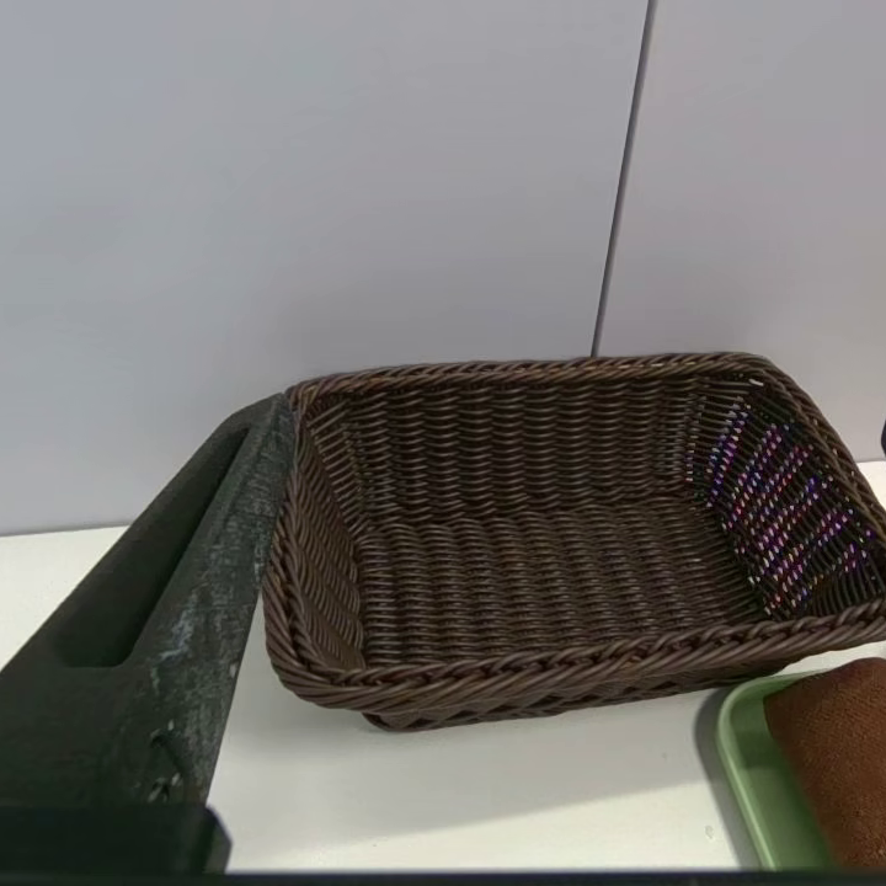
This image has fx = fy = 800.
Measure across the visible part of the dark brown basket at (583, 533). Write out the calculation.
Real span: about 18.6 cm
Edges: (565, 362), (603, 702)
Apparent span = sqrt((603 - 565)^2 + (702 - 362)^2) = 342 px
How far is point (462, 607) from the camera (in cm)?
44.5
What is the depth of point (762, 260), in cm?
44.7
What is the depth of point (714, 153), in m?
0.398
